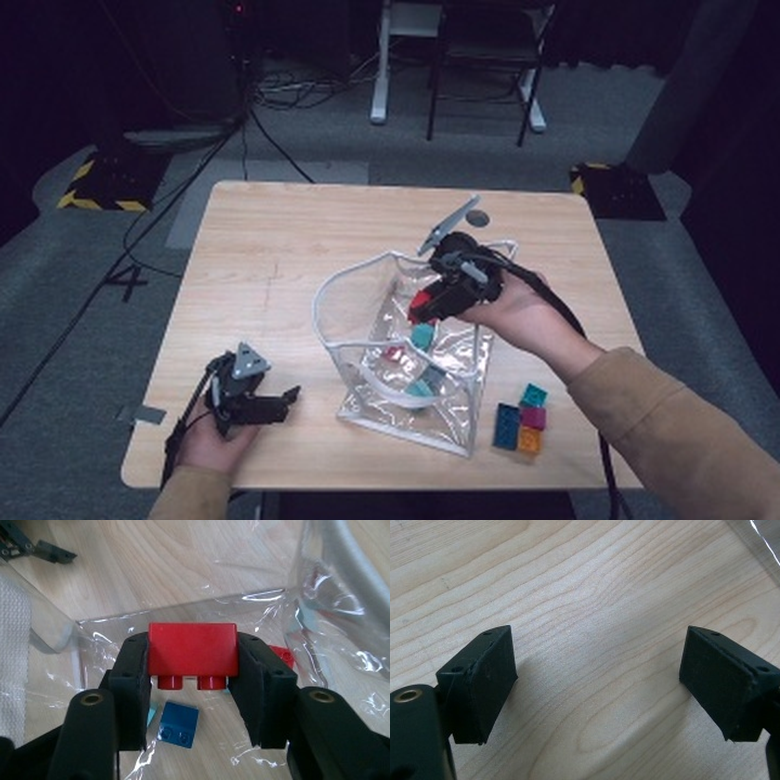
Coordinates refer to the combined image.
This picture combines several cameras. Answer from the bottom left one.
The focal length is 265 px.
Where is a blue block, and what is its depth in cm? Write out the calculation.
Location: (178, 725)
Opposite edges: (173, 743), (182, 704)
Size in the image = √((182 − 173)² + (743 − 704)²) = 40 px
Actual size ≈ 3.7 cm
Distance = focal length × actual size / size in the image = 265 × 3.7 / 40 = 24.5 cm
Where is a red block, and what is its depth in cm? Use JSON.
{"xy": [191, 650], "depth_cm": 9.5}
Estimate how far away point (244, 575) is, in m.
0.279
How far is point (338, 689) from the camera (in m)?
0.250
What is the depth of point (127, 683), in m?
0.072
